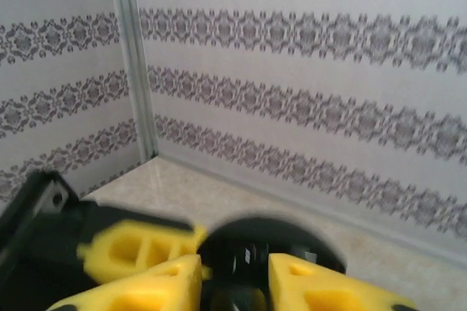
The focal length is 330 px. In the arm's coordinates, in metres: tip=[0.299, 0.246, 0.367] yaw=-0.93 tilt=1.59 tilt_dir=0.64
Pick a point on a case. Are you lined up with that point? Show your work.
Case: pixel (271, 245)
Spot straight below the gripper: (237, 293)
Gap right in the image ≈ 0.011 m
Gap up in the image ≈ 0.008 m
Image right, in the arm's axes = (cos(yaw), sin(yaw)) = (cos(-0.93), sin(-0.93)) = (0.598, -0.802)
Image up, in the arm's axes = (-sin(yaw), cos(yaw)) = (0.802, 0.598)
Move = gap right · image right + gap up · image up = 0.011 · (0.598, -0.802) + 0.008 · (0.802, 0.598) = (0.013, -0.004) m
Target = tip + move = (0.299, 0.246) + (0.013, -0.004) = (0.312, 0.242) m
Distance to move = √(0.013² + (-0.004)²) = 0.014 m
Lined up (within 0.02 m)? 0.014 < 0.02, so yes
